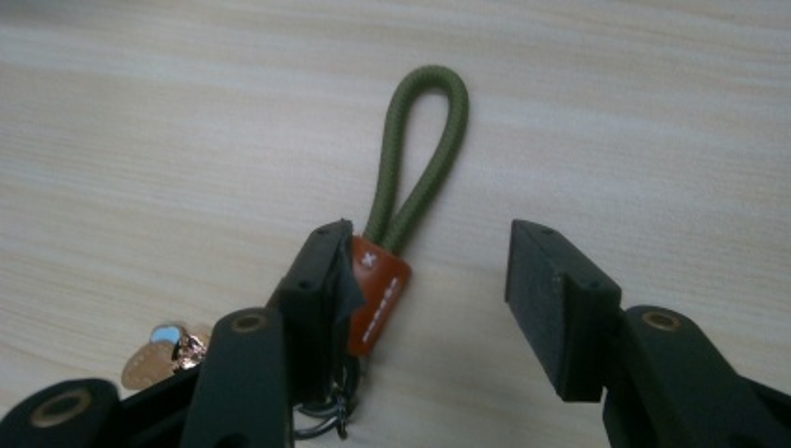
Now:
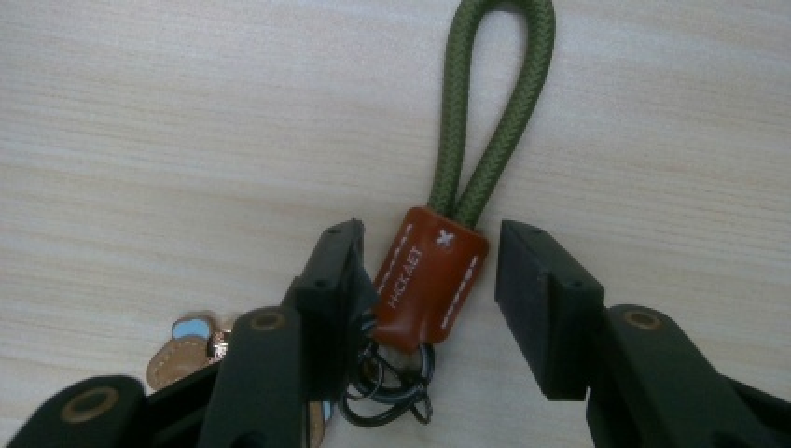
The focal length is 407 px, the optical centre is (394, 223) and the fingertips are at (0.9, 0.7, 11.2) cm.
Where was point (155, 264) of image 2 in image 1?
[153, 279]
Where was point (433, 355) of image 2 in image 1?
[357, 371]
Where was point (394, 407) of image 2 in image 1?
[322, 422]
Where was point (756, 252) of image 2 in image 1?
[672, 298]
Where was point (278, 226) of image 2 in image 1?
[251, 253]
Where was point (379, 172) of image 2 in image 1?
[331, 212]
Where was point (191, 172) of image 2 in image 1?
[193, 208]
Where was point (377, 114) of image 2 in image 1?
[333, 168]
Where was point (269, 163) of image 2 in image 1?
[250, 202]
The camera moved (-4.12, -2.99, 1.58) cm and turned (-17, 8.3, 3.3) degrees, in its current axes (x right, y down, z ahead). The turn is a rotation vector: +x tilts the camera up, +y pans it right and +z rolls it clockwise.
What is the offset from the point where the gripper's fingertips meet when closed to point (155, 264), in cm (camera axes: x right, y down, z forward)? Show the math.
Match in image 1: (153, 279)
Lens distortion: small
Corrected for the turn = (153, 279) rotated by (17, -8.3, -3.3) degrees = (66, 174)
Disparity in y = 174 - 264 = -90 px
Pixels from centre = 174 - 223 = -49 px
Depth = (focal length * move down - pixels from centre * move ahead) / disparity = (407 * (-2.99) - (-49) * 1.58) / (-90) = (-1216.93 - (-77.42)) / (-90) = -1139.51 / (-90) = 12.7 cm
Right of the camera = (x - centre x) * depth / focal length = (155 - 394) * 12.7 / 407 = -7.5 cm
Down from the camera = (y - centre y) * depth / focal length = (264 - 223) * 12.7 / 407 = 1.3 cm
Offset = (right, down, depth) - fingertips = (-7.5, 1.3, 12.7) - (0.9, 0.7, 11.2) = (-8.4, 0.6, 1.5) cm
Between the fingers? no
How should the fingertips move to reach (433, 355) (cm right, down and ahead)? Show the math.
Match in image 1: (357, 371)
Lens distortion: small
Corrected for the turn = (357, 371) rotated by (17, -8.3, -3.3) degrees = (305, 249)
Disparity in x = 305 - 433 = -128 px
Pixels from centre = 305 - 394 = -89 px
Depth = (focal length * move right - pixels from centre * move ahead) / disparity = (407 * (-4.12) - (-89) * 1.58) / (-128) = (-1676.84 - (-140.62)) / (-128) = -1536.22 / (-128) = 12.0 cm
Right of the camera = (x - centre x) * depth / focal length = (433 - 394) * 12.0 / 407 = 1.1 cm
Down from the camera = (y - centre y) * depth / focal length = (355 - 223) * 12.0 / 407 = 3.9 cm
Offset = (right, down, depth) - fingertips = (1.1, 3.9, 12.0) - (0.9, 0.7, 11.2) = (0.2, 3.2, 0.8) cm
Between the fingers? no
